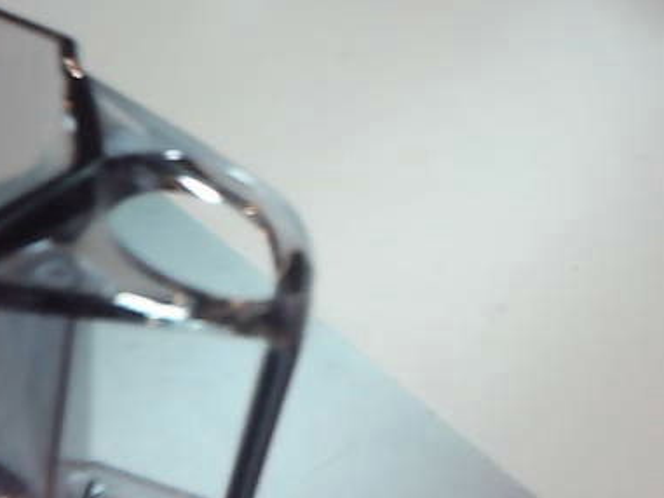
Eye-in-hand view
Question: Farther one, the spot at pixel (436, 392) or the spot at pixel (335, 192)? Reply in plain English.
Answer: The spot at pixel (335, 192) is further away.

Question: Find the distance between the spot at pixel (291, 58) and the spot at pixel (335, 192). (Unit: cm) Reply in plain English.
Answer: Approximately 11.4 cm.

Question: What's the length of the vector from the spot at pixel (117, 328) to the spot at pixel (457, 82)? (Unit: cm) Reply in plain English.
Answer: approx 24.9 cm

